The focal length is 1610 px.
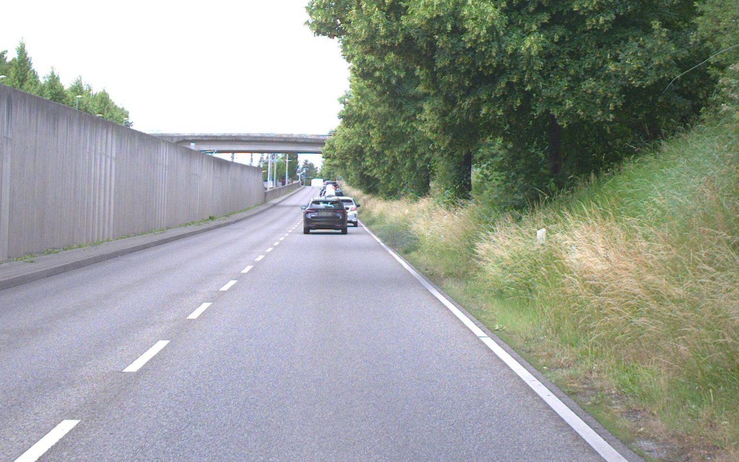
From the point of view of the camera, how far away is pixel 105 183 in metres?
41.1

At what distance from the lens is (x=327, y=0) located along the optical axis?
28988 millimetres

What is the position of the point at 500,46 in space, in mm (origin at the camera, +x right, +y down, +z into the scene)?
(2149, -3002, 26302)

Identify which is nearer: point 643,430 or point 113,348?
point 643,430

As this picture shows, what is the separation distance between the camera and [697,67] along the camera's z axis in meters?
27.8

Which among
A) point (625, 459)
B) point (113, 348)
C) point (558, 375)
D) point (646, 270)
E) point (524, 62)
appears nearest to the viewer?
point (625, 459)

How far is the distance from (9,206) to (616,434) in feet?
68.4

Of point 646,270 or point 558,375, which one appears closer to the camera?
point 558,375

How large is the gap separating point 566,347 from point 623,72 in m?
11.4

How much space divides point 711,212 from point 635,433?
7.72m

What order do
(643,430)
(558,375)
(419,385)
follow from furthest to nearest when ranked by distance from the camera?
(558,375) > (419,385) > (643,430)

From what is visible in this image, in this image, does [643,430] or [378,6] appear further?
[378,6]

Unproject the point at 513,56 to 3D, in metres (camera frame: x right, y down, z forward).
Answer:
(2.36, -2.85, 26.45)

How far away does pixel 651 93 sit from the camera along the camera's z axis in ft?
87.6

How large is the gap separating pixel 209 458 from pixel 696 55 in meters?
18.3

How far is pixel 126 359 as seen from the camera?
48.5ft

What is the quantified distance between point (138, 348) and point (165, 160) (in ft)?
129

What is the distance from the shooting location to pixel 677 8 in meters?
27.4

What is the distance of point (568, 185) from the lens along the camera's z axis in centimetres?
2780

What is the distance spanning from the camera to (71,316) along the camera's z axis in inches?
788

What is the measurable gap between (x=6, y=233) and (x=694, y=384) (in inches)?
771

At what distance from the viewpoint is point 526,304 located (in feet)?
68.6

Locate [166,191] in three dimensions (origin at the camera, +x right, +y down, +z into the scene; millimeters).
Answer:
(-6991, -1357, 55302)
